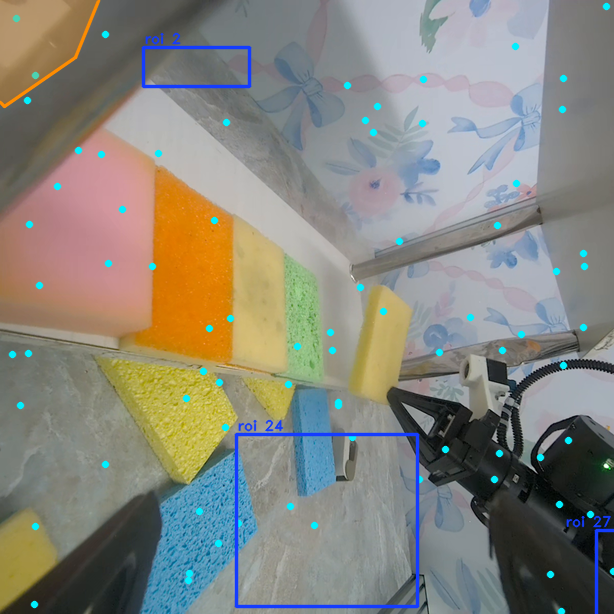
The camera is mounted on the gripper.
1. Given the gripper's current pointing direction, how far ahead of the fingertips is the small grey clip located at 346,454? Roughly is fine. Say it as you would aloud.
Twelve inches.
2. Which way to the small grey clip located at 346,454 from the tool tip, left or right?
Right.
